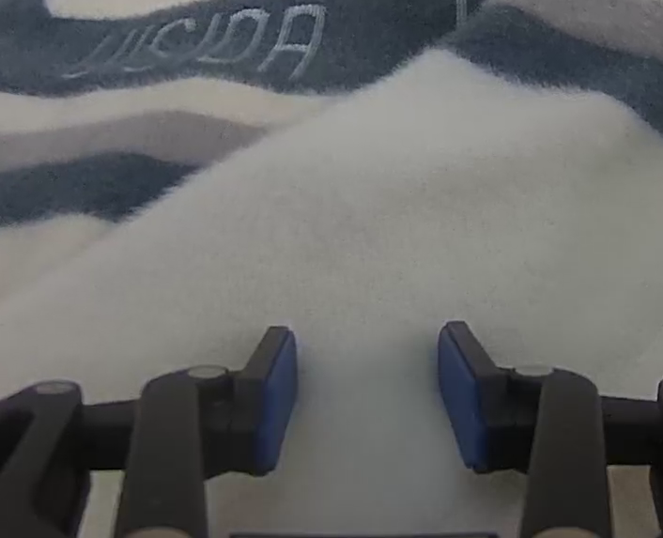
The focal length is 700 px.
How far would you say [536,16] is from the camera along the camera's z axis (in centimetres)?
23.6

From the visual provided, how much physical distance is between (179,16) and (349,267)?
229 mm

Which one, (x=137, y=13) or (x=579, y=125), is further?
(x=137, y=13)

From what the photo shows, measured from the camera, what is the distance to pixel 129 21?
0.349 metres

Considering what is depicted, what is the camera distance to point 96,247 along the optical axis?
0.628ft

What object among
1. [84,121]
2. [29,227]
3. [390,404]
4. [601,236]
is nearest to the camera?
[390,404]

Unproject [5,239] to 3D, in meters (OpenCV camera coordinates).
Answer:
(-0.115, -0.008, 0.227)

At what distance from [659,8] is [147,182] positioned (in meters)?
0.189

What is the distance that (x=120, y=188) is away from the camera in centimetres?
22.4

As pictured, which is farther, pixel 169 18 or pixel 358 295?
pixel 169 18

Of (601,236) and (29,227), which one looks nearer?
(601,236)

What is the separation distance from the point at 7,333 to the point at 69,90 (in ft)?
0.524

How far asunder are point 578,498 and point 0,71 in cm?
35.2

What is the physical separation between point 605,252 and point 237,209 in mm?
97

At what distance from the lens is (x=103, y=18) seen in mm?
357

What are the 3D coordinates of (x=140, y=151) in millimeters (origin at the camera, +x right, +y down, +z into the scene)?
(-68, -41, 239)

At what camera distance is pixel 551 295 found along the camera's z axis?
0.510ft

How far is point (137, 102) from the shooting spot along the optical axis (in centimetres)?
27.0

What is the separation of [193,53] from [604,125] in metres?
0.195

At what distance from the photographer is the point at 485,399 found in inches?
3.91

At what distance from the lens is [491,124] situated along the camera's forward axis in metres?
0.199

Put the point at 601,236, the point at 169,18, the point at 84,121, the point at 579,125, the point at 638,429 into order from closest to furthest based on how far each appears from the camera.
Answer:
the point at 638,429 < the point at 601,236 < the point at 579,125 < the point at 84,121 < the point at 169,18

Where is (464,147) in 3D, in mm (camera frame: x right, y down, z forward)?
(38, -34, 193)
